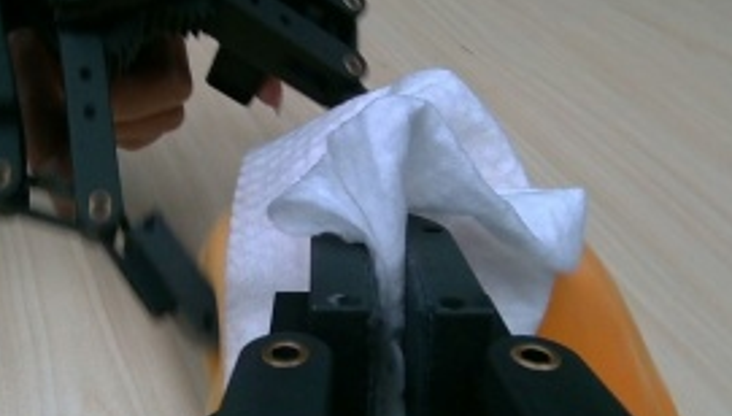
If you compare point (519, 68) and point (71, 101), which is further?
point (519, 68)

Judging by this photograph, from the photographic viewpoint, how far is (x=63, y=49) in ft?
0.47

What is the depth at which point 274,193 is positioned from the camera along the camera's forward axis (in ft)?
0.35

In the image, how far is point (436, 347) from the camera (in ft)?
0.24

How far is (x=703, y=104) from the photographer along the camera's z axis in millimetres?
372

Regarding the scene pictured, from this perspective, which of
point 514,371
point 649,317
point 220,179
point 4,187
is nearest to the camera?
point 514,371

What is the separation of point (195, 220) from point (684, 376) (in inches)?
8.50

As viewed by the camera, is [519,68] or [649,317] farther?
[519,68]

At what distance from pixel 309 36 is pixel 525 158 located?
18.6 centimetres

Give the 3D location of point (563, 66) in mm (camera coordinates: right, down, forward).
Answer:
(126, -91, 392)

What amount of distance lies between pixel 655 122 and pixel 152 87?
0.955 ft

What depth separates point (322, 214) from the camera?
0.305 feet

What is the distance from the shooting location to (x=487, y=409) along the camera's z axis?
0.07 metres

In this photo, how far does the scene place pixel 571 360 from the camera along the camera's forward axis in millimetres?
69

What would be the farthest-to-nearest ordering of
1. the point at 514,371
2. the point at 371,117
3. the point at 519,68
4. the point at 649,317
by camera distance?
1. the point at 519,68
2. the point at 649,317
3. the point at 371,117
4. the point at 514,371

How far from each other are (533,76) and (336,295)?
13.16 inches

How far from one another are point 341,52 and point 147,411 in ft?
0.47

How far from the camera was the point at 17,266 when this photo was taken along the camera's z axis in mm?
244

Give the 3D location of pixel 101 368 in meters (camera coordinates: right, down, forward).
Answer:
(-0.101, 0.062, 0.216)

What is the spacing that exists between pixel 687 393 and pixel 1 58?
10.03 inches

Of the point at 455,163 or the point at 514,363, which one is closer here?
the point at 514,363

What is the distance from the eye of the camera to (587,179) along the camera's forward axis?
0.32 metres

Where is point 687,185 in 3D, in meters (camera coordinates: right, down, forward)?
(0.166, -0.012, 0.319)
